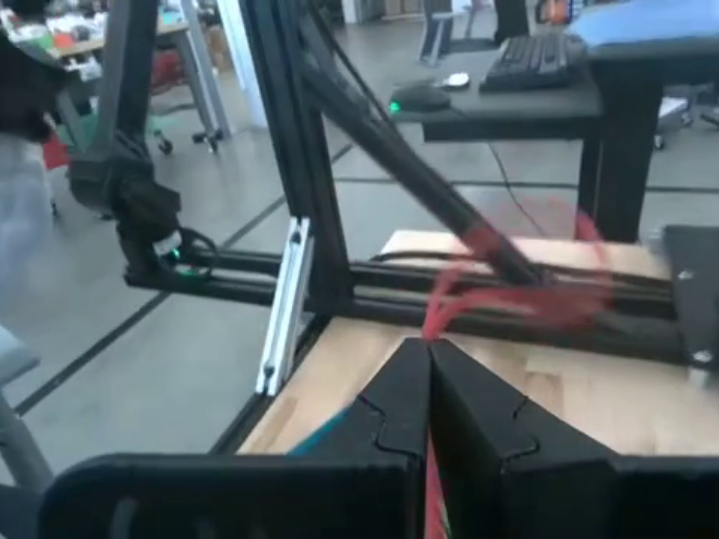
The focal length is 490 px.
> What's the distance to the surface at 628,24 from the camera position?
Its depth is about 74.1 centimetres.
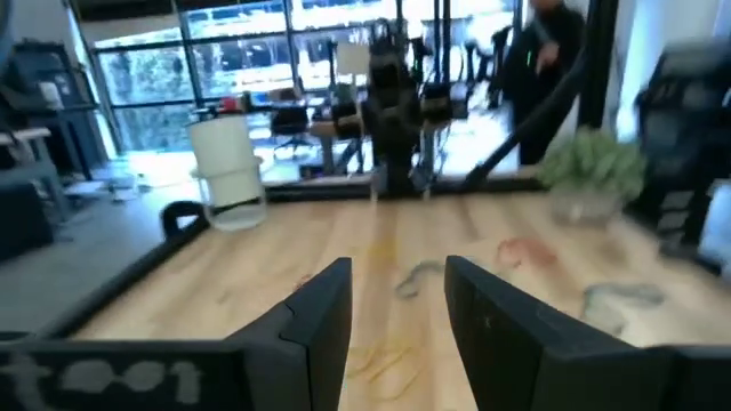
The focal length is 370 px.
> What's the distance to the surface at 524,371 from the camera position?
Its depth is about 6.4 centimetres.
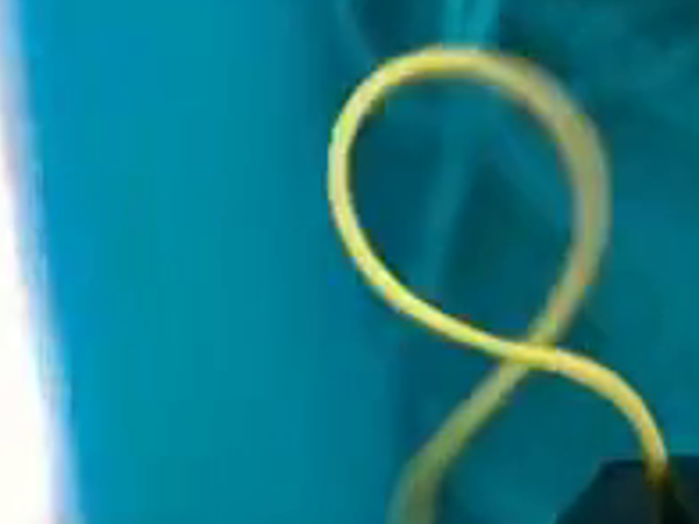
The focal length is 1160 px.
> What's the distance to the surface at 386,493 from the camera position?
Its depth is about 13.0 centimetres.
